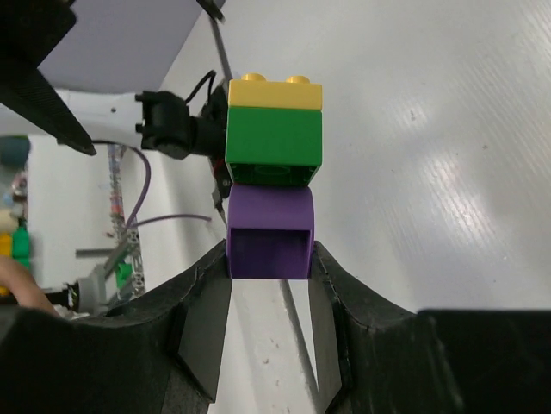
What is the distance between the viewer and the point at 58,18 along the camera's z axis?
0.183 m

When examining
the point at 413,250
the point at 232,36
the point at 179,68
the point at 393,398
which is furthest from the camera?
the point at 179,68

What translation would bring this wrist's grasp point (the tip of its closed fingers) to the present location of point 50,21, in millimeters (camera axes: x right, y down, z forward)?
(-121, -118, 33)

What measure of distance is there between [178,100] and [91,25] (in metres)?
0.319

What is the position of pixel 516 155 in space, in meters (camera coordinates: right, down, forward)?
(0.185, -0.039, 0.264)

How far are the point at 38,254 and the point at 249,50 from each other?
6.552ft

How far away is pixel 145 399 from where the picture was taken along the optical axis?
2.40 inches

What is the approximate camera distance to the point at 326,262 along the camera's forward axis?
113 mm

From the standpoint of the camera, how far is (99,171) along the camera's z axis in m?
2.305

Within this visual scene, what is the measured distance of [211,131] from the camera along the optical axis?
0.548 metres

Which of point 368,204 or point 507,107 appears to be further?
point 368,204

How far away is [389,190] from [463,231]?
3.26 inches

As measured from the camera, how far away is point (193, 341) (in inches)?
3.14

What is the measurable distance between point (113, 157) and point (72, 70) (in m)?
1.791

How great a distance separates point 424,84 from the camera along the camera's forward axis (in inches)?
12.80

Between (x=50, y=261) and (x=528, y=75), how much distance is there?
7.610 ft

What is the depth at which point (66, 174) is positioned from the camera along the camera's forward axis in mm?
2187

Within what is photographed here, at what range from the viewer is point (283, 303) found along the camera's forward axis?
45.3cm

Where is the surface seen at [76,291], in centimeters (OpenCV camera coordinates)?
(-63.3, 26.3, 102.8)

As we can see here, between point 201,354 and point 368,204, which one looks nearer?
point 201,354

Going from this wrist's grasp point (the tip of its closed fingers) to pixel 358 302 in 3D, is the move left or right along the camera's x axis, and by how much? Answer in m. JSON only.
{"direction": "right", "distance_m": 0.024}

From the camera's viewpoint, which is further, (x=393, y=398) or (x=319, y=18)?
(x=319, y=18)

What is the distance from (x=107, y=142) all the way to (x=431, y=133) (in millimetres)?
418

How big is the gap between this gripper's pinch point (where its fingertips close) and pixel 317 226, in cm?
27.6

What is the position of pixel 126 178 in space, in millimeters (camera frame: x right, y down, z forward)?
(-472, -82, 1015)

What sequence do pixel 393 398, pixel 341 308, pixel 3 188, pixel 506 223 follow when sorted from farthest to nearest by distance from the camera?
1. pixel 3 188
2. pixel 506 223
3. pixel 341 308
4. pixel 393 398

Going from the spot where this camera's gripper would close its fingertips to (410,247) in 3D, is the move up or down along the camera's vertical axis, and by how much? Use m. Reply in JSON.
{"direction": "down", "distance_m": 0.023}
